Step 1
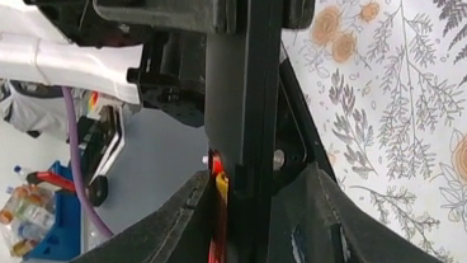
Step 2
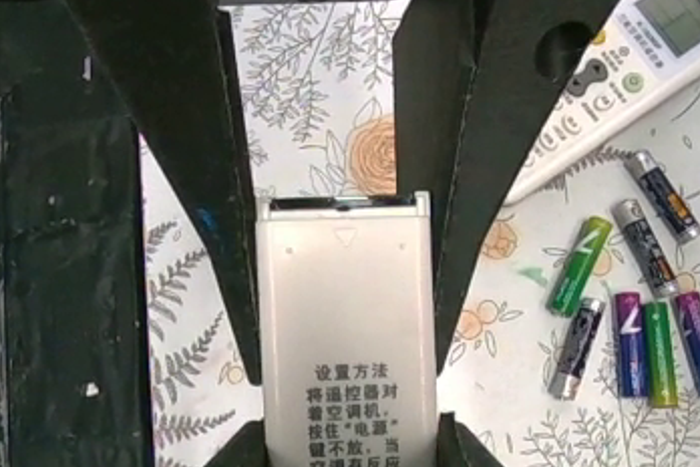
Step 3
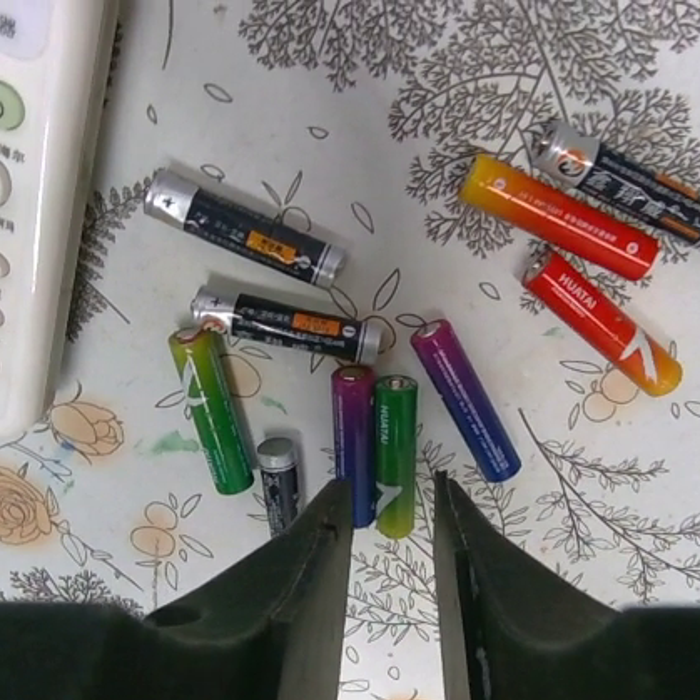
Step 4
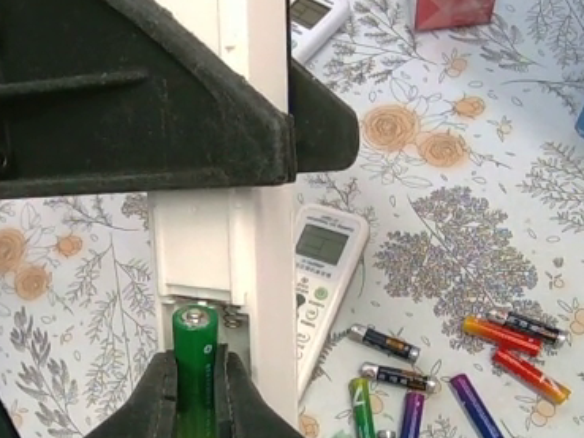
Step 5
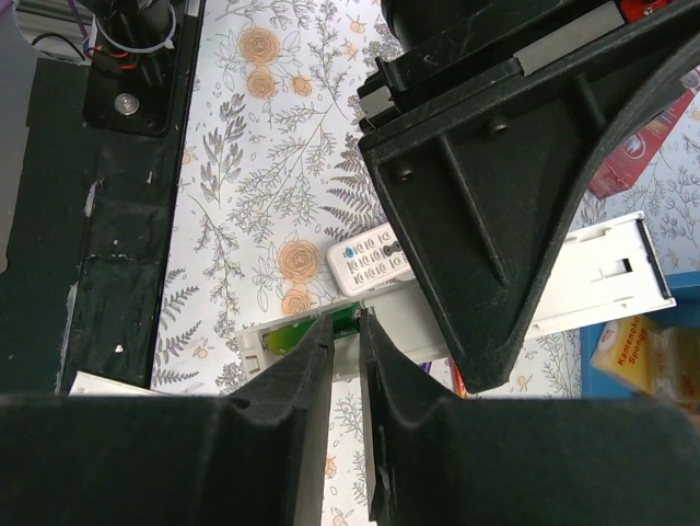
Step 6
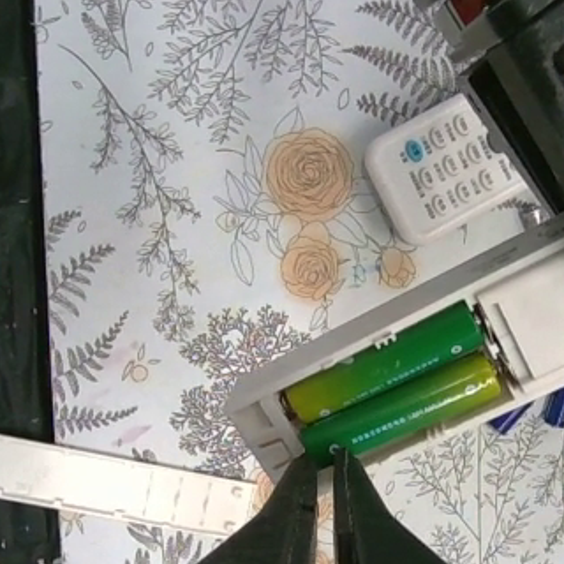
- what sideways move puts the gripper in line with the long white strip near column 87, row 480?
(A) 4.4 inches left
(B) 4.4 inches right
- (A) 4.4 inches left
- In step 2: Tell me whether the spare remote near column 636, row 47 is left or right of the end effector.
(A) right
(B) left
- (A) right
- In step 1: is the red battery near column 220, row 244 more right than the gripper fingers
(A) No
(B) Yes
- (A) No
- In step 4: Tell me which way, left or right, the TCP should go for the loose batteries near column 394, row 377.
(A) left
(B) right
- (B) right
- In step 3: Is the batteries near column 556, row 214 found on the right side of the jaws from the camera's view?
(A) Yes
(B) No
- (A) Yes
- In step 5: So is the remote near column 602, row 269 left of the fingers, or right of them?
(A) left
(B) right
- (B) right
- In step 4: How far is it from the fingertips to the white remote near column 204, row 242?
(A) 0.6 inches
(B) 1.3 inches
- (B) 1.3 inches
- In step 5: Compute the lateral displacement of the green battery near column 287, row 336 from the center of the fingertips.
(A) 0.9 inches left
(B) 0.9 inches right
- (A) 0.9 inches left
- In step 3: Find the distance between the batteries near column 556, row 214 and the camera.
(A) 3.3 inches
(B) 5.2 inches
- (B) 5.2 inches
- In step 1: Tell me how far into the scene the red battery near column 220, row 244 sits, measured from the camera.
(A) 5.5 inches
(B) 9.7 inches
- (A) 5.5 inches
